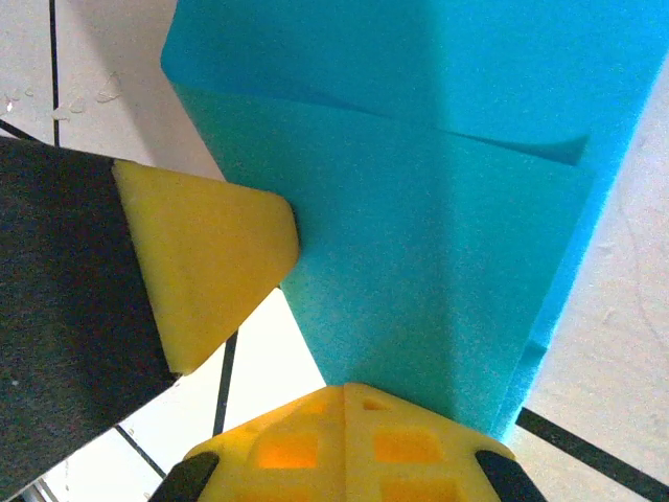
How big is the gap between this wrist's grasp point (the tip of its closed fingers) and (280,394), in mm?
22

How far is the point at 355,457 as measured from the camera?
0.202ft

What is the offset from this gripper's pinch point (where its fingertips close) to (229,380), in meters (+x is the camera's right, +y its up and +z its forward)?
(-0.032, -0.001, 0.025)

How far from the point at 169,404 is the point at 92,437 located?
85mm

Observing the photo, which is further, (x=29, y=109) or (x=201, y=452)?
(x=29, y=109)

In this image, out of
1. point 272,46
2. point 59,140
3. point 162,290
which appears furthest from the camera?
point 59,140

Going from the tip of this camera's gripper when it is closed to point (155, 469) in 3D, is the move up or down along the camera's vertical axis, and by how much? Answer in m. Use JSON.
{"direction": "down", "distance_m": 0.047}

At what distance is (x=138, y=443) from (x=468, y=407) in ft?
0.456

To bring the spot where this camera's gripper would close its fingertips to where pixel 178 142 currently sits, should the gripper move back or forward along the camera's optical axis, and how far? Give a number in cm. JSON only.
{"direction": "forward", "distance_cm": 1.8}

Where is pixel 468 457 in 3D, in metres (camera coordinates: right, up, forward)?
(0.020, -0.030, 0.061)

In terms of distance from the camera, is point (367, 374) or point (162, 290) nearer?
point (162, 290)

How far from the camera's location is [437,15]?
66mm

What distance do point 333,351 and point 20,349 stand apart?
0.190 ft

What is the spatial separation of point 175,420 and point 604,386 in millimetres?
128

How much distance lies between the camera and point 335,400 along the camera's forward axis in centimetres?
8.2

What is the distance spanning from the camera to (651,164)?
0.056 meters

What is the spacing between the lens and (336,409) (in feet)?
0.255

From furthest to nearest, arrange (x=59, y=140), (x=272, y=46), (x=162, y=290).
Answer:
(x=59, y=140) → (x=272, y=46) → (x=162, y=290)

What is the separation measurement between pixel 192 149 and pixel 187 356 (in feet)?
0.206

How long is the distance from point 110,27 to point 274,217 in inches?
3.35

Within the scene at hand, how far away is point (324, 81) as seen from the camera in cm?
8.1

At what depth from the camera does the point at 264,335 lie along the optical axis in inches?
4.19

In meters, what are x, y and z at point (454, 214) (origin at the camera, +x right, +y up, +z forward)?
(0.021, 0.007, 0.071)

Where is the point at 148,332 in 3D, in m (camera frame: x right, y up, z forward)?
(-0.029, -0.012, 0.063)

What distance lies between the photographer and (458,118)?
68mm

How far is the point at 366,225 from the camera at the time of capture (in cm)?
8.2
